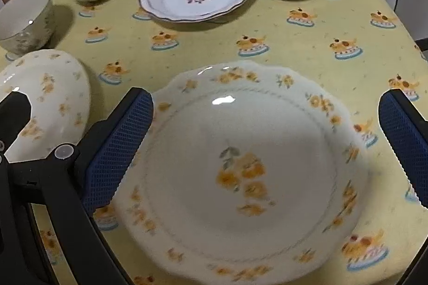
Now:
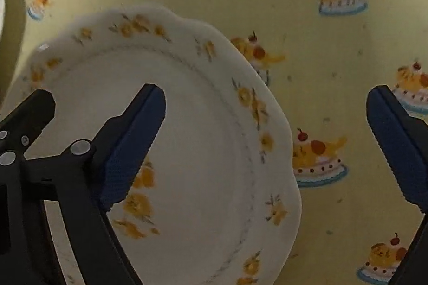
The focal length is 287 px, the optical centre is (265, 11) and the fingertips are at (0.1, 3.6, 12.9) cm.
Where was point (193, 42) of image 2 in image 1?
[276, 79]
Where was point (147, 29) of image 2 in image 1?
[241, 76]
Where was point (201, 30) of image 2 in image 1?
[280, 71]
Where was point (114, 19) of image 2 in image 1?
[214, 72]
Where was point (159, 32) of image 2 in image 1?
[250, 77]
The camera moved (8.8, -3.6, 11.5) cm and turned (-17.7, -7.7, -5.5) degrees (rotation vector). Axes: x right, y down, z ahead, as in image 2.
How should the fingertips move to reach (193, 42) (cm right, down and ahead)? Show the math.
Same point in image 1: (276, 79)
Lens distortion: small
Corrected for the turn = (276, 79) rotated by (17.7, 7.7, 5.5) degrees = (312, -8)
Parallax in x = 312 - 193 = 119 px
Pixels from centre = 312 - 265 = 47 px
Depth = (focal length × move right - pixels from centre × move ahead) / parallax = (287 × 8.8 - 47 × 11.5) / 119 = (2525.6 - 540.5) / 119 = 1985.1 / 119 = 16.7 cm
Right of the camera = (x - centre x) × depth / focal length = (193 - 265) × 16.7 / 287 = -4.2 cm
Down from the camera = (y - centre y) × depth / focal length = (42 - 11) × 16.7 / 287 = 1.8 cm
From the fingertips = (right, down, depth) - fingertips = (-4.2, 1.8, 16.7) - (0.1, 3.6, 12.9) = (-4.3, -1.8, 3.8) cm
Would closing now pinch that exact spot? no
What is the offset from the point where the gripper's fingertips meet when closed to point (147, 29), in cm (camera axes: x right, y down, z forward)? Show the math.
Same point in image 1: (241, 76)
Lens distortion: small
Corrected for the turn = (241, 76) rotated by (17.7, 7.7, 5.5) degrees = (278, -15)
Parallax in x = 278 - 147 = 131 px
Pixels from centre = 278 - 265 = 13 px
Depth = (focal length × move right - pixels from centre × move ahead) / parallax = (287 × 8.8 - 13 × 11.5) / 131 = (2525.6 - 149.5) / 131 = 2376.1 / 131 = 18.1 cm
Right of the camera ≈ -8.0 cm
Down from the camera ≈ 1.3 cm
From the fingertips = (right, down, depth) - fingertips = (-8.0, 1.3, 18.1) - (0.1, 3.6, 12.9) = (-8.1, -2.3, 5.2) cm
Would closing now pinch that exact spot? no
